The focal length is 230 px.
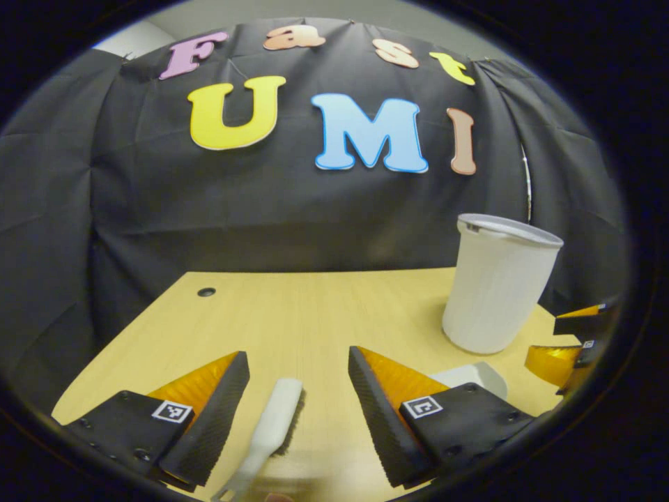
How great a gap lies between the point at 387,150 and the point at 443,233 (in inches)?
11.34

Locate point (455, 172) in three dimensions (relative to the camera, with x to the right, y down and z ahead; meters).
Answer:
(0.336, -0.234, 0.498)

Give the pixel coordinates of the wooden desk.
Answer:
[295, 307]

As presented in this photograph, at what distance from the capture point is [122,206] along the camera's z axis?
388mm

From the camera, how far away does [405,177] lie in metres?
0.490

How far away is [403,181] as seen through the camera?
49.4 cm

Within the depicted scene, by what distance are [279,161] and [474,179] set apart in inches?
20.85

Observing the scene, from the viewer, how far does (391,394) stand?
77mm

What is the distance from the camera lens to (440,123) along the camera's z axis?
44.6 cm

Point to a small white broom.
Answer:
(270, 432)

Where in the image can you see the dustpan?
[476, 376]

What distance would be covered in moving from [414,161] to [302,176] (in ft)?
0.901

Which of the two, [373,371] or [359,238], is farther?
[359,238]

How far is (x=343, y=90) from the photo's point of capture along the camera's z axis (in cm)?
39.1

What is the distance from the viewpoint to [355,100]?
405mm

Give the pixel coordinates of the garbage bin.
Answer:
(497, 289)

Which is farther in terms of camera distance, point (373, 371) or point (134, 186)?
point (134, 186)

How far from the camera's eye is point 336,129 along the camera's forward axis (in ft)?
1.402

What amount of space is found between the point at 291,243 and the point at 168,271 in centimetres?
36.4

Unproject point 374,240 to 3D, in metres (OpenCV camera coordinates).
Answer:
(0.100, -0.028, 0.540)
